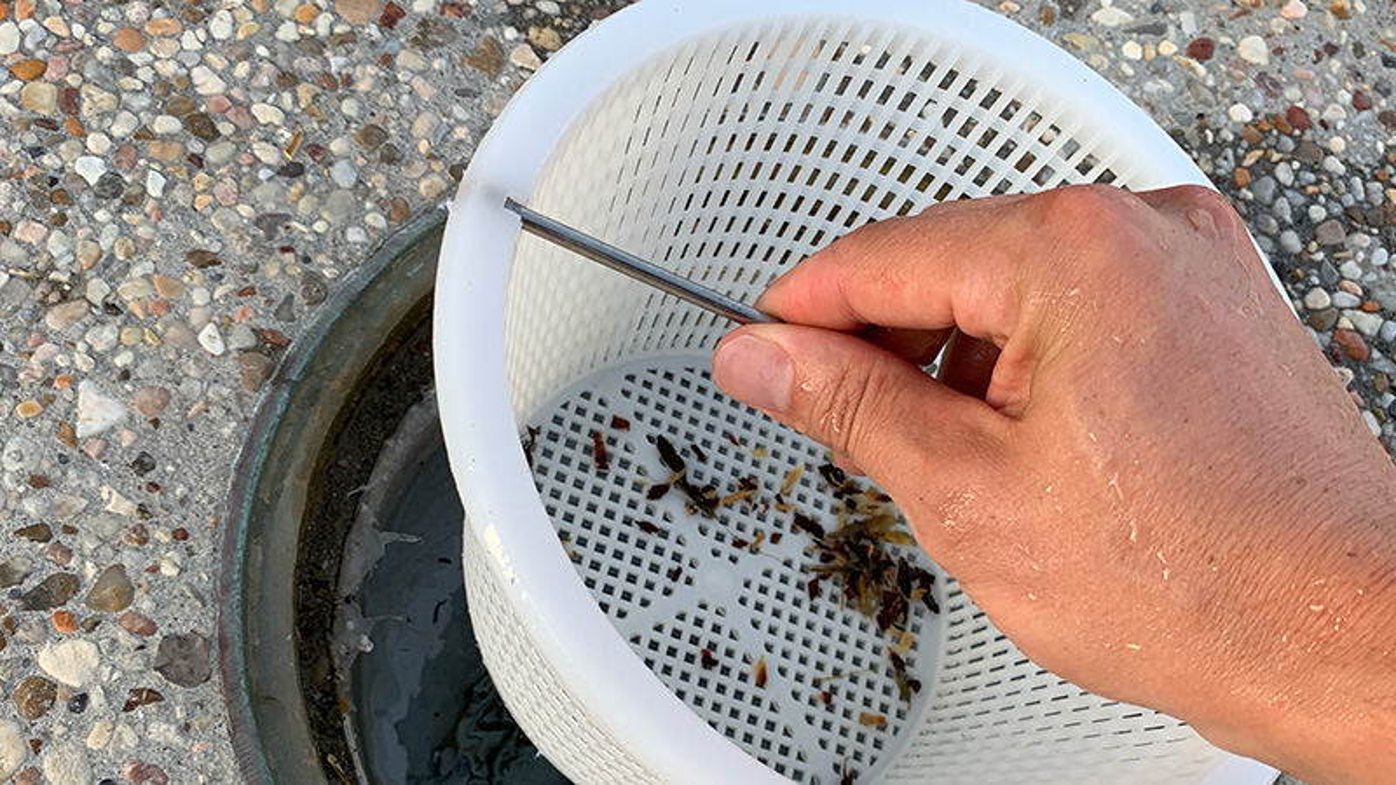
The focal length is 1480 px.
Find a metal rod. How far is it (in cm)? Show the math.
Pixel: (637, 266)
Edge pixels: (505, 206), (777, 321)
Size in pixels = √((777 − 505)² + (321 − 206)²) = 295 px
Physical size ≈ 7.2 cm
Depth = focal length × physical size / size in pixels = 1480 × 7.2 / 295 = 36.1 cm
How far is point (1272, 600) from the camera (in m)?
0.293
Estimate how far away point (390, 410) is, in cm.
48.6
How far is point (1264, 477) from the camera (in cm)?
29.5
